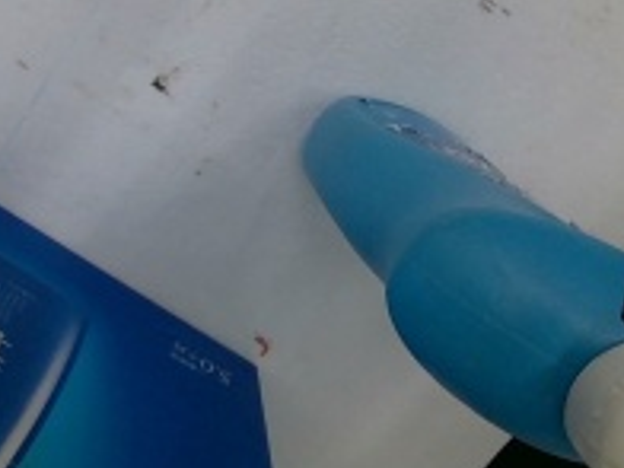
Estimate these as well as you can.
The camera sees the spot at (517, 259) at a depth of 16.3 cm.
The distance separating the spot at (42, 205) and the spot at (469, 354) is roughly 20.8 cm.
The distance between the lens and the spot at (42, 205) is 29.8 cm.
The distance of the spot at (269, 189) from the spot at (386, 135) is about 8.7 cm.
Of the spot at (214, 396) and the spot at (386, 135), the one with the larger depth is the spot at (214, 396).
